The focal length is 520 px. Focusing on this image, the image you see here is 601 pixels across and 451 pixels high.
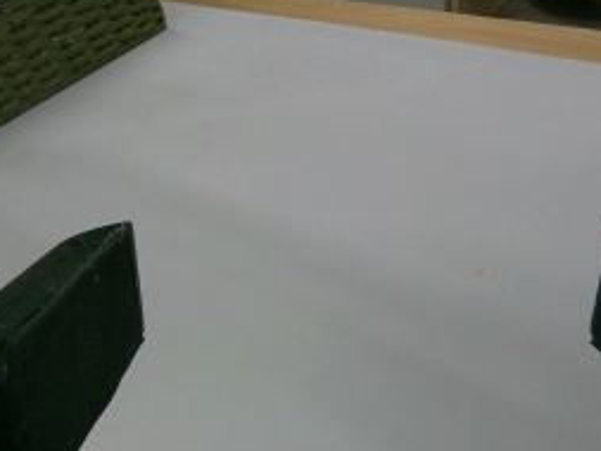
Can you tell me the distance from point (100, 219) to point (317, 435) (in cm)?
20.2

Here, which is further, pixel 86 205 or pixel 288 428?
pixel 86 205

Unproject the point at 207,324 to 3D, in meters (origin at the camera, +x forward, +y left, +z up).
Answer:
(0.258, 0.045, -0.049)

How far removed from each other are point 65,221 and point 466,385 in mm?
261

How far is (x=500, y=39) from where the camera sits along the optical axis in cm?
44.7

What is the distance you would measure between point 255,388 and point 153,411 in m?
0.046

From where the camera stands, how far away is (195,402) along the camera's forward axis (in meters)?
0.228

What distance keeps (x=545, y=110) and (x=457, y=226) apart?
12.6 cm

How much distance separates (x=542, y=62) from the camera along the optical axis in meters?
0.379

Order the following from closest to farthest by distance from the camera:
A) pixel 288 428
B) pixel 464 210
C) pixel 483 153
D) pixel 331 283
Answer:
pixel 288 428, pixel 331 283, pixel 464 210, pixel 483 153

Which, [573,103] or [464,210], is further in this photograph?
[573,103]

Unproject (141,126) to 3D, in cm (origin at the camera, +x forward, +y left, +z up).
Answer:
(40.6, 12.4, 7.7)

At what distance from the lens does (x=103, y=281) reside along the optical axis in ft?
0.268

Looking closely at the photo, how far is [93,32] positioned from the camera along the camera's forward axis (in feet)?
1.578

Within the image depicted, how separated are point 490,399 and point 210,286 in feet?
0.482

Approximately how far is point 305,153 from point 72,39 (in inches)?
10.65

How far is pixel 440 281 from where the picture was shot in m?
0.252

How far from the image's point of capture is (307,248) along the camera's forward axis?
28.3cm

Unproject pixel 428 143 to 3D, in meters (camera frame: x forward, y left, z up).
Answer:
(0.332, -0.084, 0.053)

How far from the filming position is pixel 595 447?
0.186 metres

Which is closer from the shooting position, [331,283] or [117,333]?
[117,333]

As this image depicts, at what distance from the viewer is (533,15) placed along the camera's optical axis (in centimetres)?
166.2

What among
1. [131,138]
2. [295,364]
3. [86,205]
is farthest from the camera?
[131,138]
